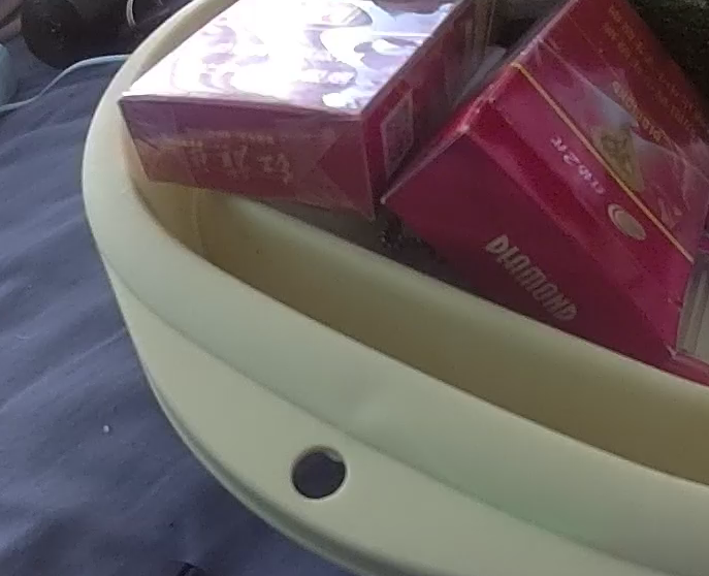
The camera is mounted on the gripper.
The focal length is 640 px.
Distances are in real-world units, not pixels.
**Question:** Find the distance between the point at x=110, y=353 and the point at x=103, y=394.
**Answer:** 11 mm.

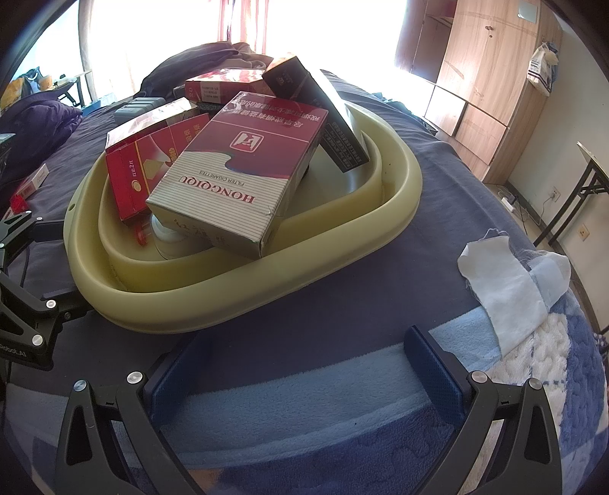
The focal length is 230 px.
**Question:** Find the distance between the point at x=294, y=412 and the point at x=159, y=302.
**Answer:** 66 mm.

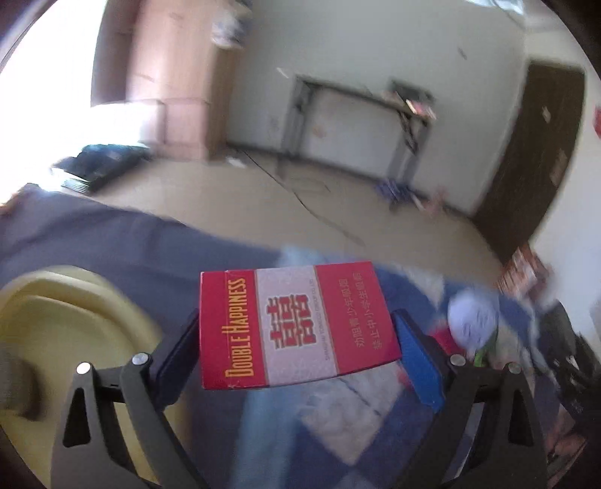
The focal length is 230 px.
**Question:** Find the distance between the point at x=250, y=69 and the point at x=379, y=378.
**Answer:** 2055 mm.

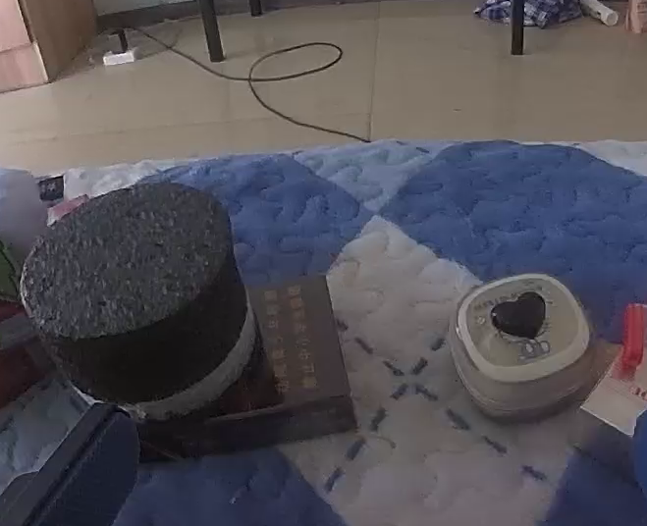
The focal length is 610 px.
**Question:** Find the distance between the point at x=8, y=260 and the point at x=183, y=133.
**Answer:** 1285 mm.

